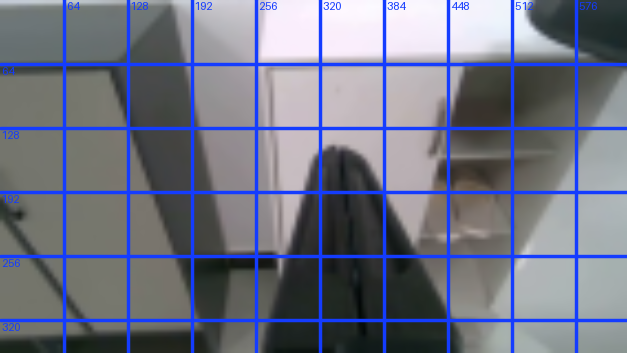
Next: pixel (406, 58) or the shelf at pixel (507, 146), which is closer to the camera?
Pixel (406, 58).
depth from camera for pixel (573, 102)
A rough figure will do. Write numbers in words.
Sixty centimetres.
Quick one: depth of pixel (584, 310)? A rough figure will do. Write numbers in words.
Sixty-nine centimetres.
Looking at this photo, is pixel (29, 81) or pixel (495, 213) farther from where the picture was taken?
Pixel (495, 213).
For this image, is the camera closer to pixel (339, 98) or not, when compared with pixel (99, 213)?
Yes.
